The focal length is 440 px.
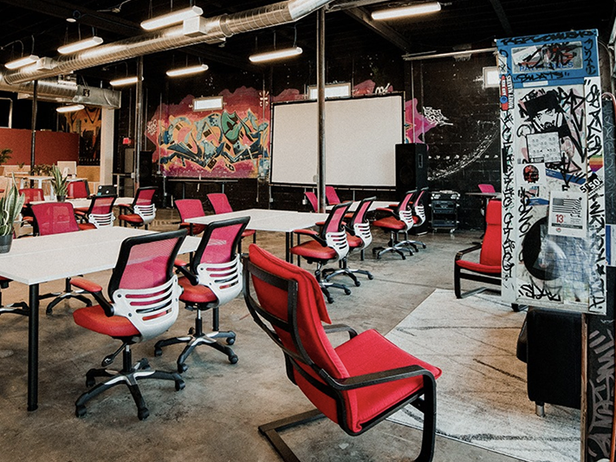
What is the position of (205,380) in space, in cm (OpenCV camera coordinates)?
(-64, 93, 278)

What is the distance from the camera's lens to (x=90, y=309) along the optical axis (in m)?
2.57

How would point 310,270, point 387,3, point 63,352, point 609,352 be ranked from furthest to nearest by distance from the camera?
point 387,3 → point 310,270 → point 63,352 → point 609,352

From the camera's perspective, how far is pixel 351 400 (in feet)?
5.18

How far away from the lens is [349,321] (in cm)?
392

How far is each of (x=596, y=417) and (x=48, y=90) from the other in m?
13.8

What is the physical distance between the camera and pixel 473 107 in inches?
380

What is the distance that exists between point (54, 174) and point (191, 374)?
4.66 m

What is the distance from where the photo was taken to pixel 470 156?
971 cm

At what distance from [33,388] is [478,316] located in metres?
3.40

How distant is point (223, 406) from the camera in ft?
8.01

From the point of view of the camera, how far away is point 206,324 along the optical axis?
385 cm

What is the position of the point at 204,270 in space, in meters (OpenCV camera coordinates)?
(-0.69, 0.26, 2.93)

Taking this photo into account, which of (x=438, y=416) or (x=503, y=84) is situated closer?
(x=503, y=84)

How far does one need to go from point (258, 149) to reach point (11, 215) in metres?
9.74

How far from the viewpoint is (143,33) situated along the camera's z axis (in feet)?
29.8

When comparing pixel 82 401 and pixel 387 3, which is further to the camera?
pixel 387 3

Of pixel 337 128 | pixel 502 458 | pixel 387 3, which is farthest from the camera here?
pixel 337 128

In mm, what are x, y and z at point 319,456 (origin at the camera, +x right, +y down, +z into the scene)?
(51, 1015, 2005)

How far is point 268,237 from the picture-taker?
8915mm

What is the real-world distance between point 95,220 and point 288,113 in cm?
660

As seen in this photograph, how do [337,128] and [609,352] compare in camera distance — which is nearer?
[609,352]

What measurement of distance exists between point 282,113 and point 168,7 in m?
4.01
